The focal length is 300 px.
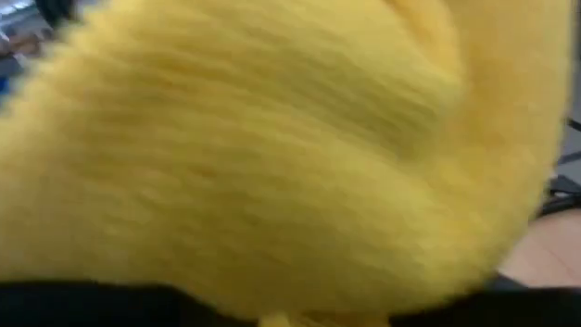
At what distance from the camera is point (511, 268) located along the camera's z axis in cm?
53.1

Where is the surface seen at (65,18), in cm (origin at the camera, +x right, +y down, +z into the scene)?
(-29.8, -19.3, 39.7)

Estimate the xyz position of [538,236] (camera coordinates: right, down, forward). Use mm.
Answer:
(473, 139, 561)

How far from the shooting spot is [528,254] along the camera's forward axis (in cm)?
54.0

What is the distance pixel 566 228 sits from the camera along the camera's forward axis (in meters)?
0.556

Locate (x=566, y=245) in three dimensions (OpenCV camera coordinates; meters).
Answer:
(0.496, 0.148, 0.529)

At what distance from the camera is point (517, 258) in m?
0.541

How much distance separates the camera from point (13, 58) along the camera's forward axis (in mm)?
3079

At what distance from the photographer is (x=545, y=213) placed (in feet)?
1.947

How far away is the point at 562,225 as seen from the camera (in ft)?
1.844

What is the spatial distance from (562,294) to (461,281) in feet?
0.073

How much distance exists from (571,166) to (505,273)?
172.1 centimetres

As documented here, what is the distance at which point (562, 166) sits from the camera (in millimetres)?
1729

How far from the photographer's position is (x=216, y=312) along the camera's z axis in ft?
0.174
